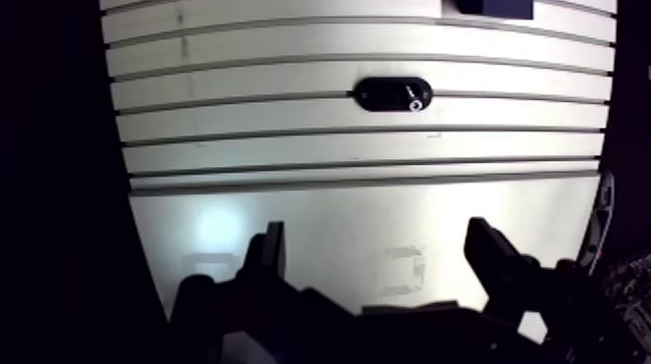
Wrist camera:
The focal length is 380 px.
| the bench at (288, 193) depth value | 53.4 centimeters |
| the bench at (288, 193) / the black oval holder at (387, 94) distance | 19.5 centimeters |
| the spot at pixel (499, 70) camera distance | 48.1 centimeters |
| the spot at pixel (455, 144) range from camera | 52.5 centimeters |
